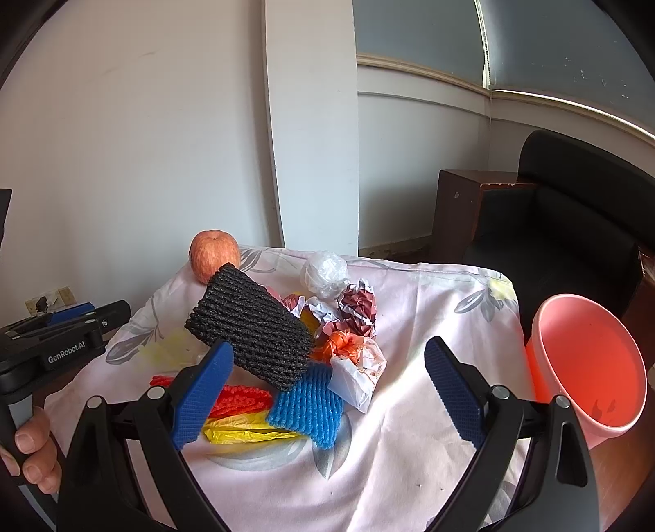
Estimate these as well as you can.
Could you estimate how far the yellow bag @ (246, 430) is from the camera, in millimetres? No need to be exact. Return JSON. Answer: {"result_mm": 160}
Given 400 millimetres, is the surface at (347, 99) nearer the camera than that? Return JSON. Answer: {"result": false}
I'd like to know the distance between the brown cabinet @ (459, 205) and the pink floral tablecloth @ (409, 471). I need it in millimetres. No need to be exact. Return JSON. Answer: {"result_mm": 766}
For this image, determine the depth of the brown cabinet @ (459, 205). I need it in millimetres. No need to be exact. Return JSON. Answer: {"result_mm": 714}
